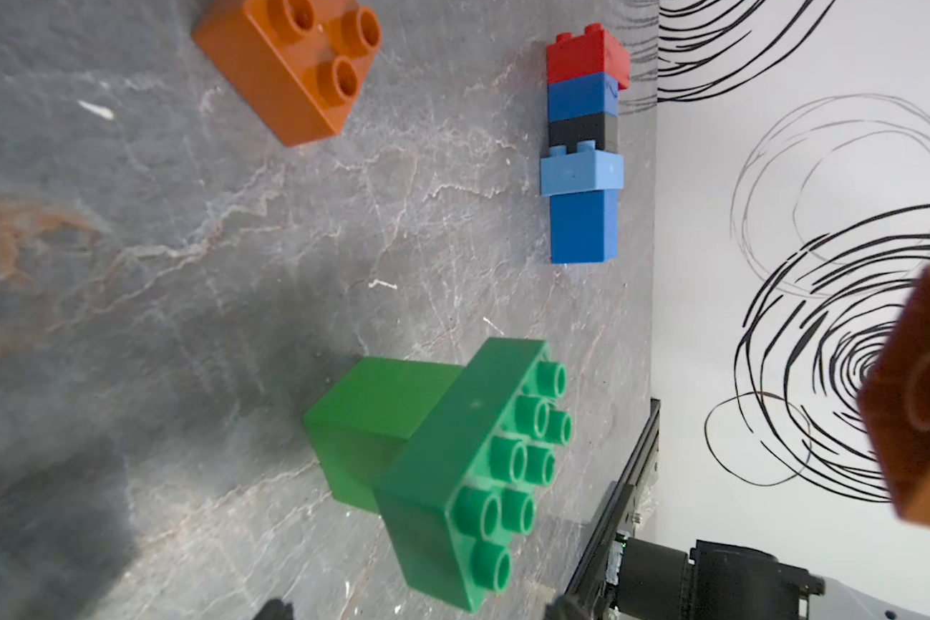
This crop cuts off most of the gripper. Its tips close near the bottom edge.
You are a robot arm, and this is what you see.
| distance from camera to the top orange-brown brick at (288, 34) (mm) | 101 |
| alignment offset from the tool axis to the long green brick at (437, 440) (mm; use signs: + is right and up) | 5, 19 |
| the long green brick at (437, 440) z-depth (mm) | 112 |
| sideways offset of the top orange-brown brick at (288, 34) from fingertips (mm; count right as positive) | -27 |
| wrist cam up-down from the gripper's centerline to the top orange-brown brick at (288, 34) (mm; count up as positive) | 97 |
